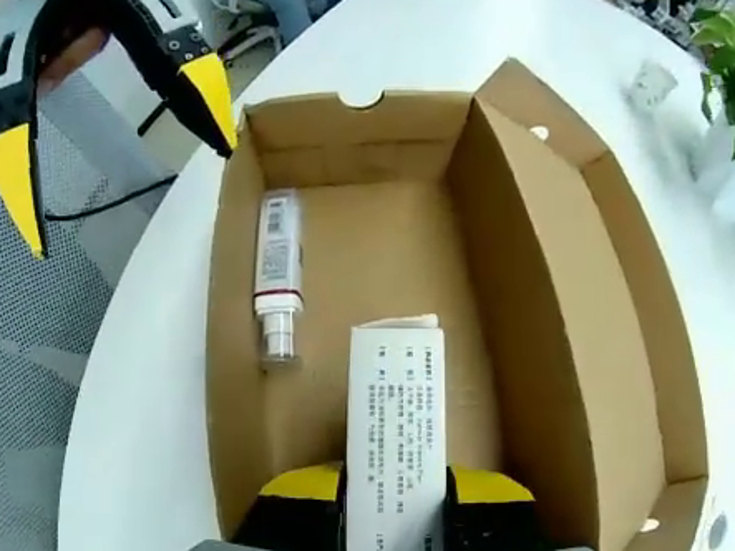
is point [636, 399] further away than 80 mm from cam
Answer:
Yes.
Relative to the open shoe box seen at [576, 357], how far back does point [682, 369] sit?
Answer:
45 mm.
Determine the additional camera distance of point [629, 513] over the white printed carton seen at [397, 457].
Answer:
29 mm.
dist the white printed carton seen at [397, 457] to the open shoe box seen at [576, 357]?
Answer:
97 mm.
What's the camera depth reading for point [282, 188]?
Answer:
265 mm.
